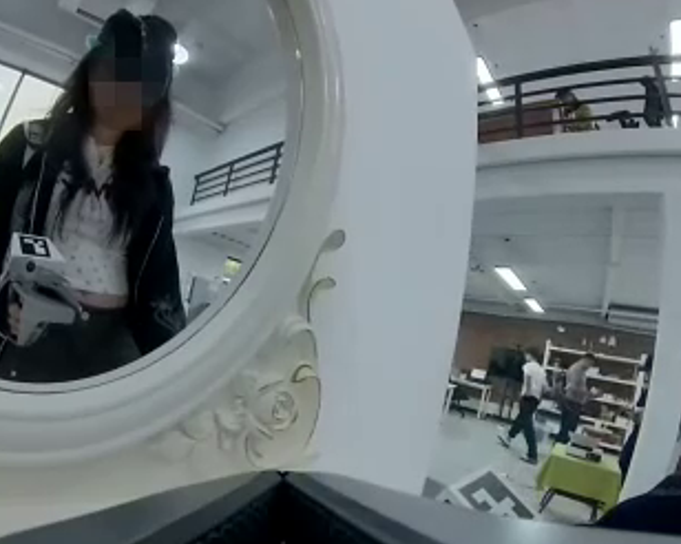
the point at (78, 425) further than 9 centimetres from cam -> Yes.
